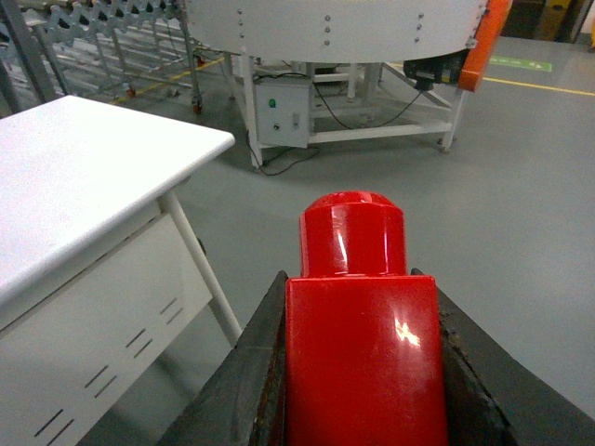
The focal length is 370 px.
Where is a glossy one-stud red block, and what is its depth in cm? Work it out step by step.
Pixel: (366, 385)
Opposite edges: (286, 319), (438, 319)
Span in the image = 438 − 286 = 152 px
Actual span ≈ 3.1 cm
Depth = focal length × actual span / span in the image = 370 × 3.1 / 152 = 7.5 cm
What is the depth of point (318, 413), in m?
0.071
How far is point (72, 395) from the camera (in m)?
0.657
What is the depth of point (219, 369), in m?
0.069
